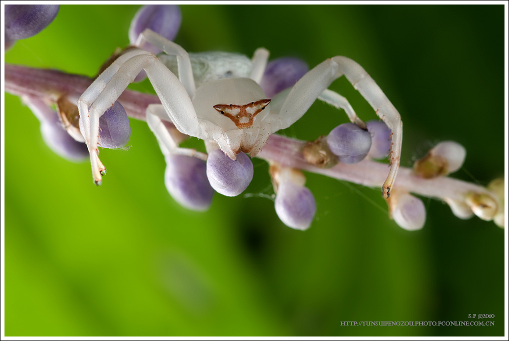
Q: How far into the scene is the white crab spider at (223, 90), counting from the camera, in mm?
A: Roughly 40 millimeters from the viewpoint.
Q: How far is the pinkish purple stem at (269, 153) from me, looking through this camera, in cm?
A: The pinkish purple stem at (269, 153) sits about 4.0 centimeters away.
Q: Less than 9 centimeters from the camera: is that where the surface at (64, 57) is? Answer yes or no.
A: Yes
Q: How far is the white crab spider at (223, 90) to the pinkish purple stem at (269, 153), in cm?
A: Just about 0.5 centimeters.
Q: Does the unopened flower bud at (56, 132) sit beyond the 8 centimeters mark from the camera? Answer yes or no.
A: No
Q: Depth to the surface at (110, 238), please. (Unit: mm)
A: About 49 millimeters.
